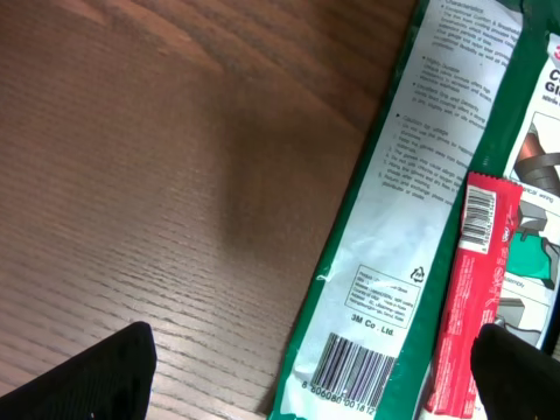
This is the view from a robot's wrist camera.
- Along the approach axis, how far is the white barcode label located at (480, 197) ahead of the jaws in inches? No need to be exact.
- 4 in.
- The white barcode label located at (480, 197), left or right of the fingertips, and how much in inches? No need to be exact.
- 3 in right.
